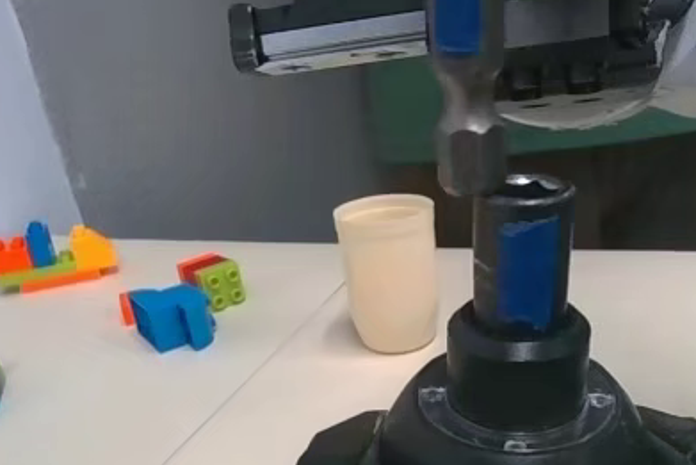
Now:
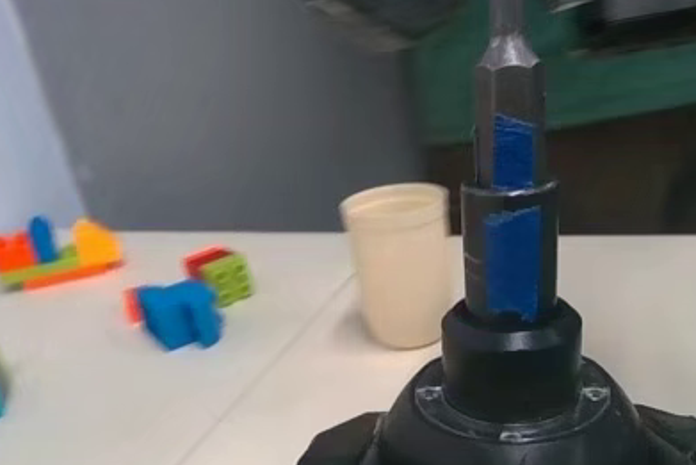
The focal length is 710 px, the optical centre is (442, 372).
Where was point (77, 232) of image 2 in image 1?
[73, 238]
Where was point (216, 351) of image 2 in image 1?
[208, 354]
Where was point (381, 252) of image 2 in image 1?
[371, 259]
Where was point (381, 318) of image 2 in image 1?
[370, 323]
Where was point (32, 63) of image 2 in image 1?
[34, 72]
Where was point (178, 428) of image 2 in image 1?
[170, 425]
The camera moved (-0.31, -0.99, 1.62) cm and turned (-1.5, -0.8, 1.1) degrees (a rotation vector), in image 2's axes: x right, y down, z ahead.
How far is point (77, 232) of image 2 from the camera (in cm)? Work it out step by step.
In image 1: (73, 238)
Lens distortion: small
With the camera's turn undone = (73, 238) rotated by (1.5, 0.8, -1.1) degrees = (81, 227)
Parallax in y = 227 - 232 = -5 px, too small to triangulate
Depth by eye ≈ 73.2 cm
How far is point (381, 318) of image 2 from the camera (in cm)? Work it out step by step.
In image 1: (370, 323)
Lens distortion: small
With the camera's turn undone = (370, 323) rotated by (1.5, 0.8, -1.1) degrees = (379, 306)
Parallax in y = 306 - 318 = -12 px
Pixels from centre = 306 - 372 = -66 px
Depth = (focal length · move down - pixels from centre · move ahead) / parallax = (710 · (-0.99) - (-66) · 1.62) / (-12) = (-702.9 - (-106.92)) / (-12) = -595.98 / (-12) = 49.7 cm
